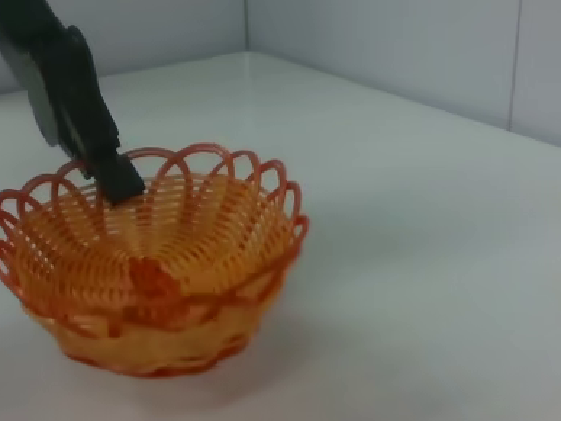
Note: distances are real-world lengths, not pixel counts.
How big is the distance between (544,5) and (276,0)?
0.39 m

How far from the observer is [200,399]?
1.273ft

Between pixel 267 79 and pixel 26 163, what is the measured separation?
1.018ft

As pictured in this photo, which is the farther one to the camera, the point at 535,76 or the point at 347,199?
the point at 535,76

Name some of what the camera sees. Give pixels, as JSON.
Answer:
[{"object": "basket", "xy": [150, 286]}]

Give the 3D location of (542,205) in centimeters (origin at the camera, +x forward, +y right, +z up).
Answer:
(57.6, 16.7, 0.3)

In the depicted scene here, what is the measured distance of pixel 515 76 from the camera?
0.71 m

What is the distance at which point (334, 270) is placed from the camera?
502mm

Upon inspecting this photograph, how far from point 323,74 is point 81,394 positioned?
0.60 metres

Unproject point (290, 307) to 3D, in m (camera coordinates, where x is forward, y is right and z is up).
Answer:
(0.464, 0.005, -0.051)

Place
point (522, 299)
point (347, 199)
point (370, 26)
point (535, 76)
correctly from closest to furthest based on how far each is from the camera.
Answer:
point (522, 299)
point (347, 199)
point (535, 76)
point (370, 26)

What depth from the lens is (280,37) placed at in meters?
1.00

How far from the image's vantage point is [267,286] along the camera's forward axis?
1.264 ft

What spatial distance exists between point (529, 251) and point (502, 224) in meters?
0.04

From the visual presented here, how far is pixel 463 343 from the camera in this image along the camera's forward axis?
42.4cm

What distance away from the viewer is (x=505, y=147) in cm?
68.7

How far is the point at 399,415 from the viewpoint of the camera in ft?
1.22

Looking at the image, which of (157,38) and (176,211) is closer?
(176,211)
